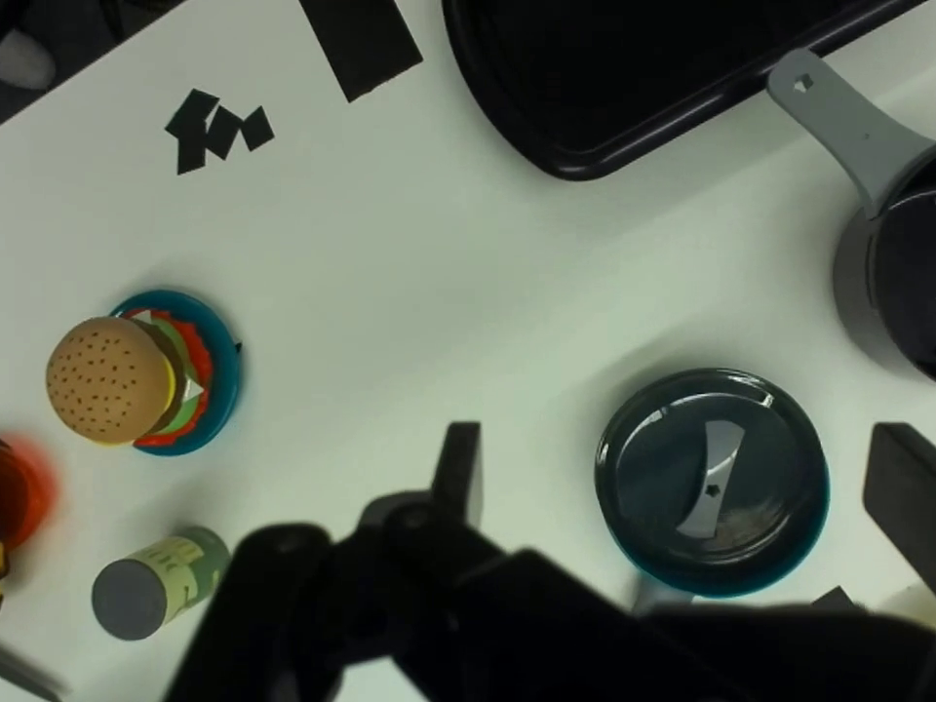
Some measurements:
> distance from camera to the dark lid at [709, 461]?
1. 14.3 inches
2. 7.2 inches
1
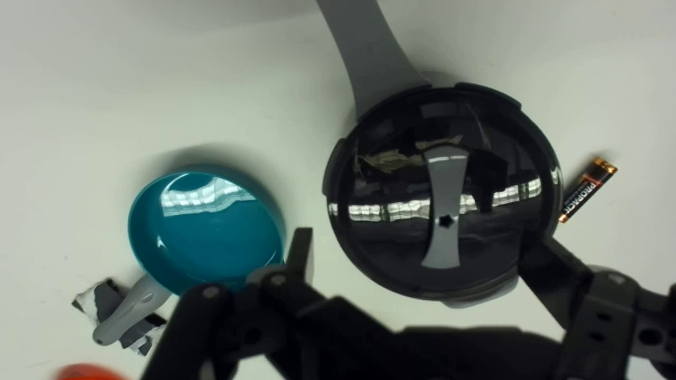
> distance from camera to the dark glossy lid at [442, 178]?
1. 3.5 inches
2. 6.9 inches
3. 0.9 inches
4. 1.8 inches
2
